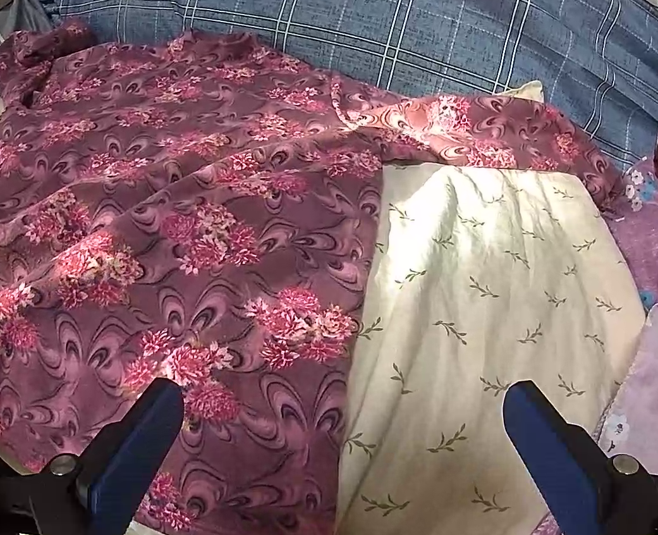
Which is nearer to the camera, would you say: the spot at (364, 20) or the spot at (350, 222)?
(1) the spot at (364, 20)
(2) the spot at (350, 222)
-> 2
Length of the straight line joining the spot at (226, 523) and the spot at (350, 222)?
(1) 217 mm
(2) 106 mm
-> 1
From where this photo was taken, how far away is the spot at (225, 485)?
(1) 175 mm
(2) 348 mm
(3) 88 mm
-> 1
